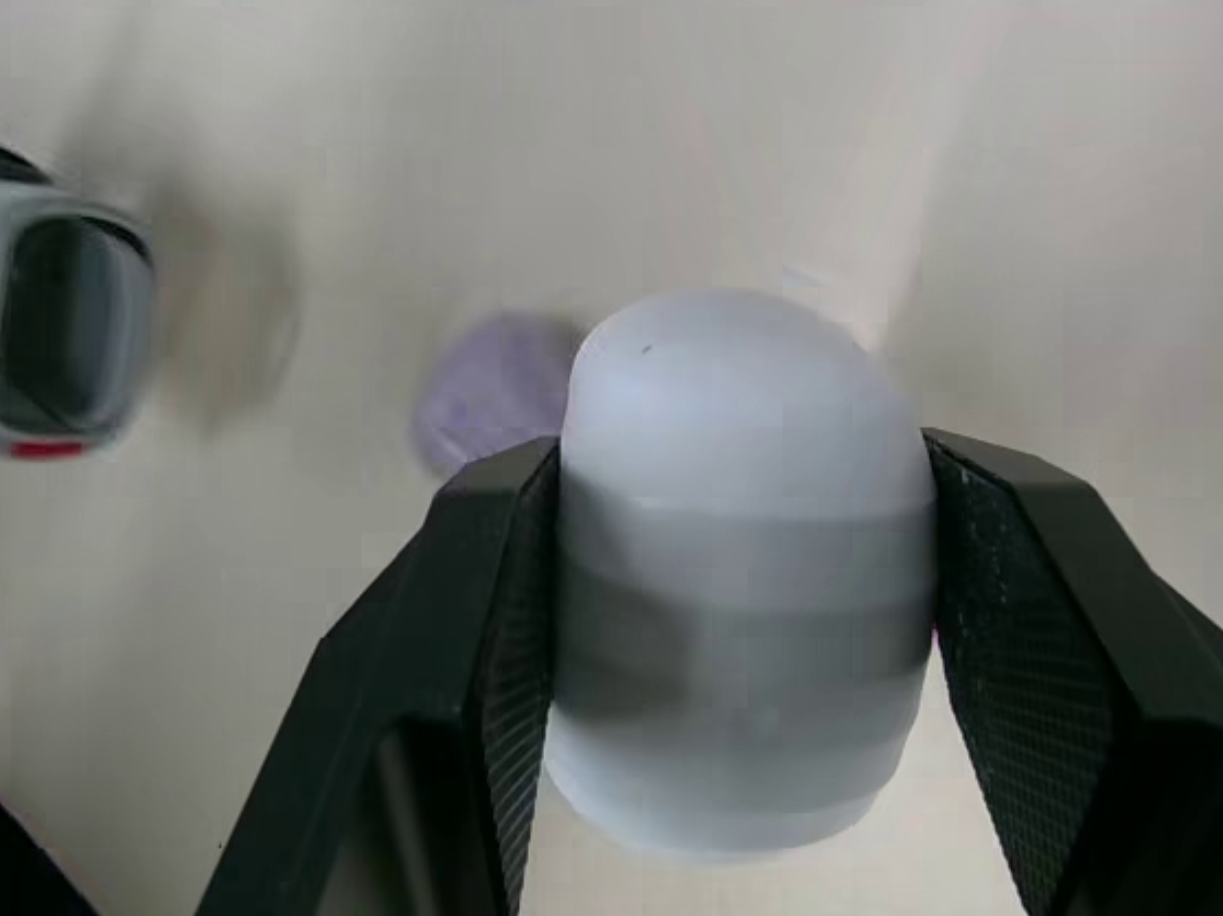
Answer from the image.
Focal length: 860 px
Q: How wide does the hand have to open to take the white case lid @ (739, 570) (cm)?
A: 3.8 cm
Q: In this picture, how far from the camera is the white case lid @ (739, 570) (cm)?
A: 7.7 cm
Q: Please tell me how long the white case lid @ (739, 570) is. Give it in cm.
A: 5.6 cm
